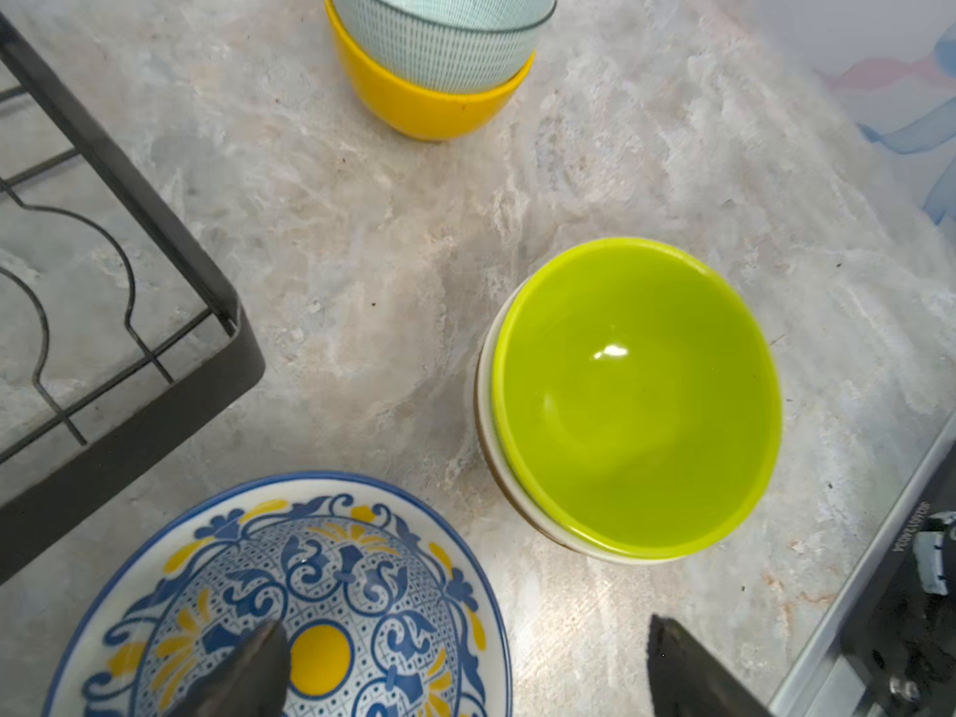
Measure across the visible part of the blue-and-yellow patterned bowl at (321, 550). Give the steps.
True size ≈ 11.8 cm
Opposite edges: (80, 624), (502, 624)
Size in the image = 502 − 80 = 422 px
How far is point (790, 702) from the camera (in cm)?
24.0
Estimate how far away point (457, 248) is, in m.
0.26
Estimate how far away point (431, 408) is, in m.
0.23
